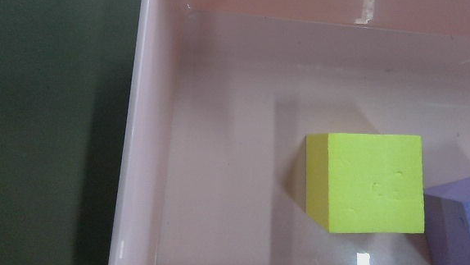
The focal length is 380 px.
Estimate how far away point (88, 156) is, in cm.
28.4
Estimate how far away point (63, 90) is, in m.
0.289
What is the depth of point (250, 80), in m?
0.305
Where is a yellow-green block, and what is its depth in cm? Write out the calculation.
Pixel: (363, 177)
Endpoints: (306, 182), (422, 182)
Apparent span = 422 - 306 = 116 px
Physical span ≈ 8.1 cm
Depth = focal length * physical span / apparent span = 380 * 8.1 / 116 = 26.5 cm
